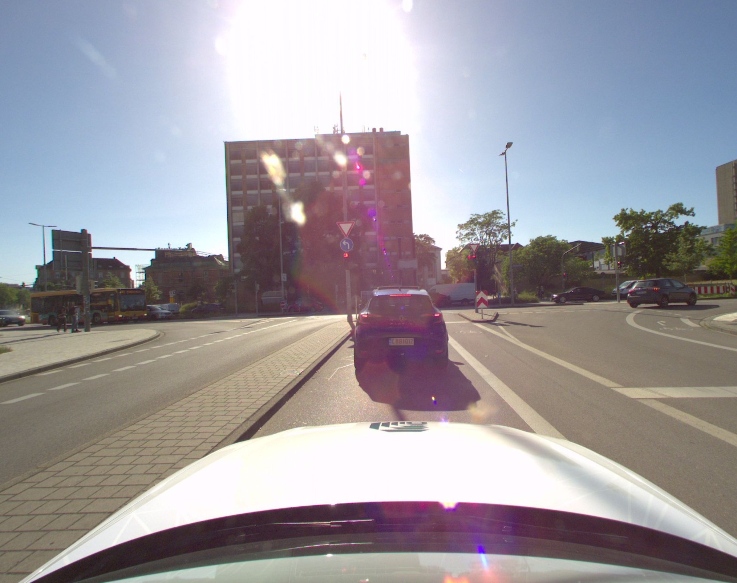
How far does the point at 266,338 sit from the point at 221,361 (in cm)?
384

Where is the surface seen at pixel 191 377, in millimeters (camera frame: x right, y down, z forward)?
(-3272, 1573, 6873)

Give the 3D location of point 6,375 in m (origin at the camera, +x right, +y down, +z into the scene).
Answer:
(-7.86, 1.79, 8.33)

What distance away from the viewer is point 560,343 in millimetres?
9130

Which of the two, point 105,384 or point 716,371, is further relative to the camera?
point 105,384

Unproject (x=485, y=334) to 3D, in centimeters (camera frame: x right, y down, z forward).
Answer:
(382, 138, 1111)

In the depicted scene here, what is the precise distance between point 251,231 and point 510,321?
4759cm

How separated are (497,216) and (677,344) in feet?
202

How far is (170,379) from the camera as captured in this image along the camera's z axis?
6940 mm

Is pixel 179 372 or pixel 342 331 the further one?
pixel 342 331

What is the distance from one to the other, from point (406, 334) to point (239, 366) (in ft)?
12.3

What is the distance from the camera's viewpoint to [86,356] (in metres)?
10.6

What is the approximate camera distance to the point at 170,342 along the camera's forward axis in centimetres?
1369

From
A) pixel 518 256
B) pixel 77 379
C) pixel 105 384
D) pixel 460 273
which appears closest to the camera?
pixel 105 384

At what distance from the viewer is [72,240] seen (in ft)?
74.1

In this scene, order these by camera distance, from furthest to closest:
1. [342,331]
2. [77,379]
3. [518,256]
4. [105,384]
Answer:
1. [518,256]
2. [342,331]
3. [77,379]
4. [105,384]

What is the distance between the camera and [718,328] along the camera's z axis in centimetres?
1054

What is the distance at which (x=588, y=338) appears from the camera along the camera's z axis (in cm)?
982

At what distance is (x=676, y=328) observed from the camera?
11025 millimetres

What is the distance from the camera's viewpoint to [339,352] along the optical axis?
342 inches

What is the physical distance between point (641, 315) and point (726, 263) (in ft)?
155

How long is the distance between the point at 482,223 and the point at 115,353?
6370cm
